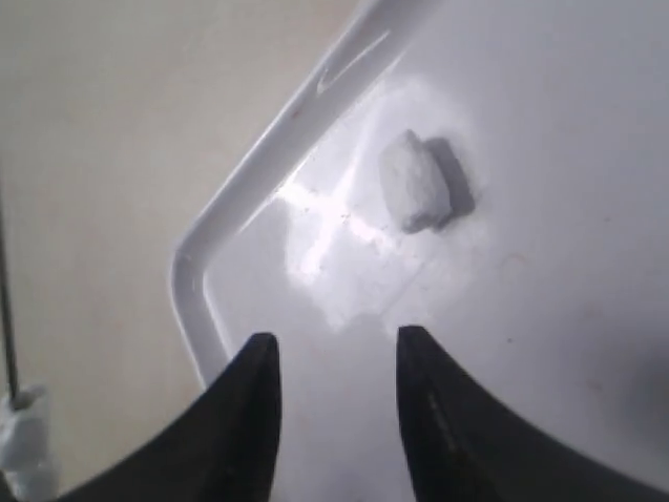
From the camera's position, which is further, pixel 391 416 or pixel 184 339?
pixel 184 339

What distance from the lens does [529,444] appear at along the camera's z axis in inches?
2.82

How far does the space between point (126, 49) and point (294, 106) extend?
15.1 centimetres

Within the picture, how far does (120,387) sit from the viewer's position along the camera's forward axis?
1.054ft

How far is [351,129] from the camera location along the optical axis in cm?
18.1

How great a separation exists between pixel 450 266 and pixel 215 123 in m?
0.14

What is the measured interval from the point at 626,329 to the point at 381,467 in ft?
0.32

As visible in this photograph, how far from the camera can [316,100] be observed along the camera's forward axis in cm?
18.8

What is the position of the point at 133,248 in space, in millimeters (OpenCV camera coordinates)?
(-115, -2, 297)

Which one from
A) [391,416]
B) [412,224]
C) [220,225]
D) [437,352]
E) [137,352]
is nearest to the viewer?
[437,352]

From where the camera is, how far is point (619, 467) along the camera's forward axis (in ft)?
0.43

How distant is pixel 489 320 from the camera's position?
0.15 metres

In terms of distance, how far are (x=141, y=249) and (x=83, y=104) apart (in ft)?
0.37

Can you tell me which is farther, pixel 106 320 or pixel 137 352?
pixel 106 320

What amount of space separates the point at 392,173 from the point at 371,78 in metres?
0.04

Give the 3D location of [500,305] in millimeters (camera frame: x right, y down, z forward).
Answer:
(47, 15, 149)

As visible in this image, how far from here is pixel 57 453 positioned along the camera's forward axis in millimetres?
402

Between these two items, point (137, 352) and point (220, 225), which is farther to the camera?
point (137, 352)

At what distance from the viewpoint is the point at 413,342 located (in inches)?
4.20

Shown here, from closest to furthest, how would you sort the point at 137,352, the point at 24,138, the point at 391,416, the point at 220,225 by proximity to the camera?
1. the point at 391,416
2. the point at 220,225
3. the point at 137,352
4. the point at 24,138

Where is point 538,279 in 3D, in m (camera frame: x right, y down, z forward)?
(0.055, 0.008, 0.141)

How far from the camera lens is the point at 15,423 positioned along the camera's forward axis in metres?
0.47

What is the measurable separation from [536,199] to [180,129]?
183mm
